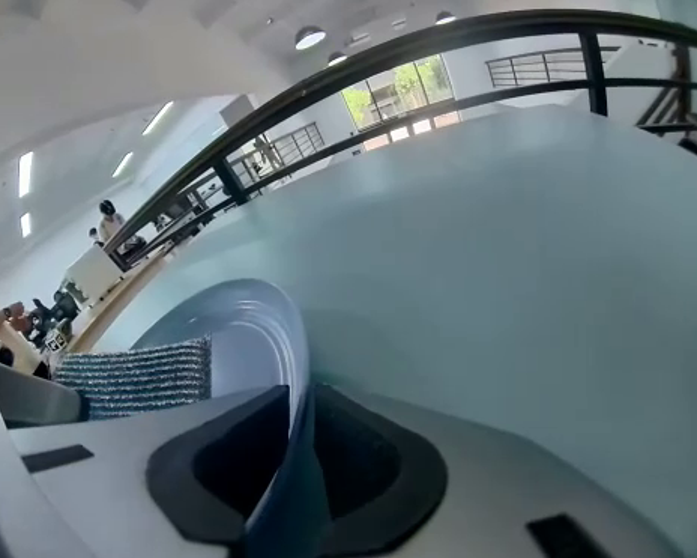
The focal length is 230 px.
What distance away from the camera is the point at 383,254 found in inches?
8.75

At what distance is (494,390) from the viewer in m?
0.10

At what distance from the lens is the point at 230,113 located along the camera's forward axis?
154.89 inches

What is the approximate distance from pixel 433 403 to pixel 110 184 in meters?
7.43

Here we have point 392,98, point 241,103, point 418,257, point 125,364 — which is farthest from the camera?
point 392,98

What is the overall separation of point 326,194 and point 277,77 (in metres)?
6.55

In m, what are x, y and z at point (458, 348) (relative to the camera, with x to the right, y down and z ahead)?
(0.066, 0.040, 0.129)

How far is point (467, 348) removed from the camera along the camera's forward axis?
0.13 metres

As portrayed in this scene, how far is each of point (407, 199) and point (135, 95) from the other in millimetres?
3175

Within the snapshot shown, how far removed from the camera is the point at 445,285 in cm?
16.8

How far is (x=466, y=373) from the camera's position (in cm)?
11.6

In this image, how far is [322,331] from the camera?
0.570 feet

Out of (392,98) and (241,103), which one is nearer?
(241,103)

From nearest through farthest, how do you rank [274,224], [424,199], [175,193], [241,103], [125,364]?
[125,364] < [424,199] < [274,224] < [175,193] < [241,103]

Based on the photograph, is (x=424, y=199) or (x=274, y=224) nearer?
(x=424, y=199)

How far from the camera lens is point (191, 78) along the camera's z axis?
207.6cm

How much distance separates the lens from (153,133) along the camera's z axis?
3.56 meters

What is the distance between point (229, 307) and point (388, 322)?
139mm

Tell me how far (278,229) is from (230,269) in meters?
0.11

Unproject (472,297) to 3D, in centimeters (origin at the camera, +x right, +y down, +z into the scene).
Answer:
(8.5, 1.2, 15.2)

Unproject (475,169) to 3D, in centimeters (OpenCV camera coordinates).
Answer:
(18.4, -15.1, 29.3)

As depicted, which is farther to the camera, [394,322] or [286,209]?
[286,209]

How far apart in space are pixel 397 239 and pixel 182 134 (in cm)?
644.5
